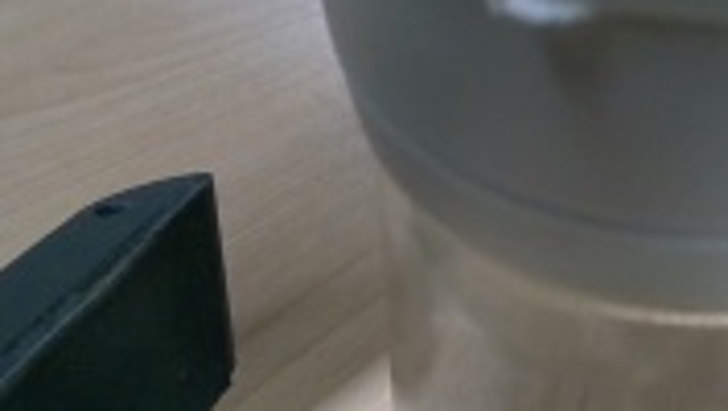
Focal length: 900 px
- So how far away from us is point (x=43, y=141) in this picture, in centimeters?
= 17.4
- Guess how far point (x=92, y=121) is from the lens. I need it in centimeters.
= 17.6
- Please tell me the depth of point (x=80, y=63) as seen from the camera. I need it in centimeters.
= 18.6
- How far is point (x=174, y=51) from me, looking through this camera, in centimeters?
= 18.6
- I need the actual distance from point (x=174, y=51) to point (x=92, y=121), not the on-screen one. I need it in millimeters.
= 22
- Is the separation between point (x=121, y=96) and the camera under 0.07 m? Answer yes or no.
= no
